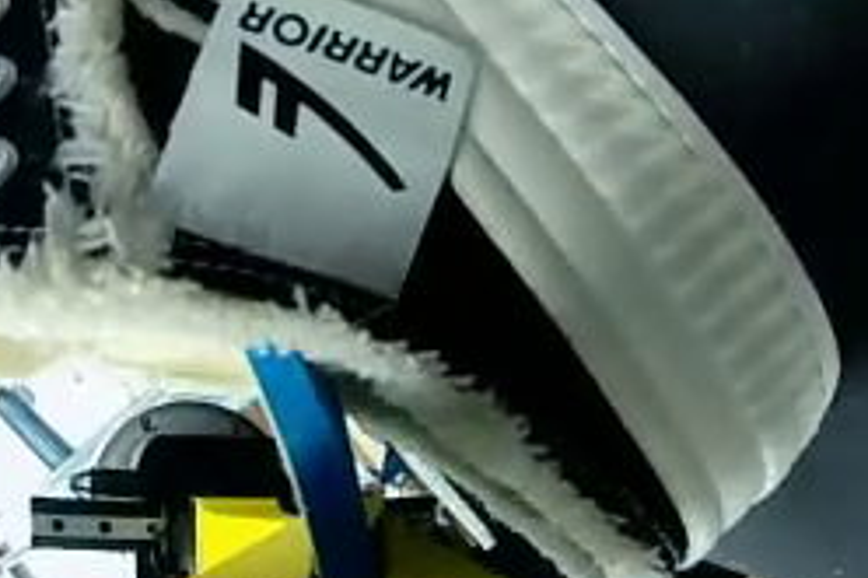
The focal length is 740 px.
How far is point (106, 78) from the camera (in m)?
0.107
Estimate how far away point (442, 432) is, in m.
0.101
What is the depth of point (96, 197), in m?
0.100
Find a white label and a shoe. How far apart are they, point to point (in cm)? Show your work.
White label: pixel (323, 113), depth ≈ 10.0 cm
Shoe: pixel (603, 348), depth ≈ 10.0 cm
Difference in the image plane ≈ 5.2 cm
Depth difference = 10.0 - 10.0 = 0.0 cm
Total distance = √(difference in the image plane² + depth difference²) = √(5.2² + 0.0²) = 5.2 cm
